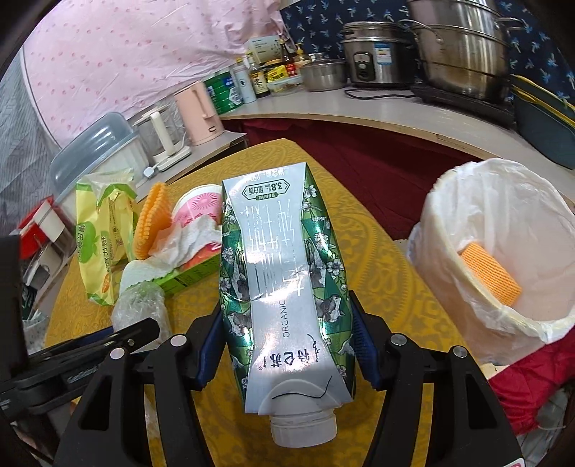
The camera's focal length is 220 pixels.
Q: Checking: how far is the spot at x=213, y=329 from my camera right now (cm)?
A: 8.5
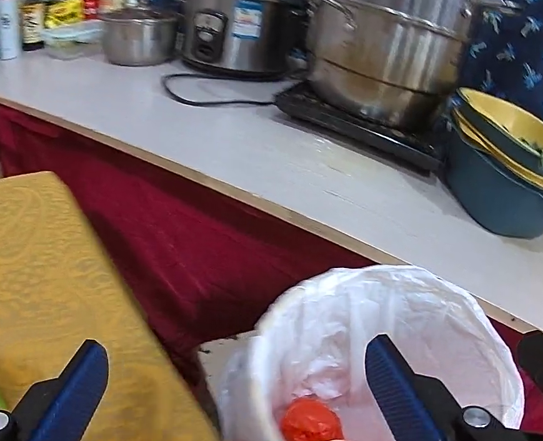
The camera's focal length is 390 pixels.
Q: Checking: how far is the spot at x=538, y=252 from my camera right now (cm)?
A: 46.9
